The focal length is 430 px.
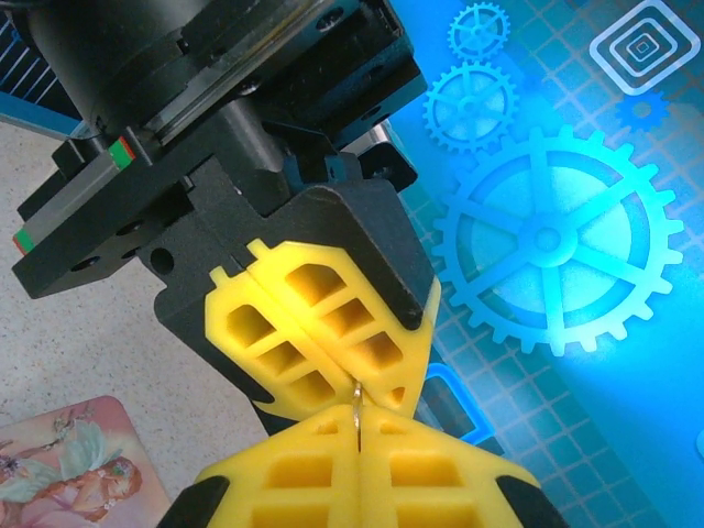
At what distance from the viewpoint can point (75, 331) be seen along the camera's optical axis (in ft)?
1.611

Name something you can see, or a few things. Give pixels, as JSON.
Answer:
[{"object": "thin metal key", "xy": [359, 397]}]

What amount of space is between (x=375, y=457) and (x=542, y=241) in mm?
544

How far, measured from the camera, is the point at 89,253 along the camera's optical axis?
93 millimetres

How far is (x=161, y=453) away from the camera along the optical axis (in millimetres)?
487

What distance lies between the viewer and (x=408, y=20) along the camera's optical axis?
62.7 cm

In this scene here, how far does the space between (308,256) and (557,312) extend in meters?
0.531

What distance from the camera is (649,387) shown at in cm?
50.4

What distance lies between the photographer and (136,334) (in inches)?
22.24

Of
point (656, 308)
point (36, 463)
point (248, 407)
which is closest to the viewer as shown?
point (36, 463)

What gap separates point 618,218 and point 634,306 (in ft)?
0.356

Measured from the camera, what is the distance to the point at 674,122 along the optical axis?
1.672 feet

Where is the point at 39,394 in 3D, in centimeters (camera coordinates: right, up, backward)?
(-30.8, -12.3, -41.7)

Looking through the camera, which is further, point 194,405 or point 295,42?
point 194,405

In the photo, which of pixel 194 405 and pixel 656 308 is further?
pixel 194 405

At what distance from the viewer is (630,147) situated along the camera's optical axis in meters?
0.523

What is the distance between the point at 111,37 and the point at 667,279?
1.955ft

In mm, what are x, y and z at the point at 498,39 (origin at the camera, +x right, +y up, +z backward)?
(198, 313, -582)
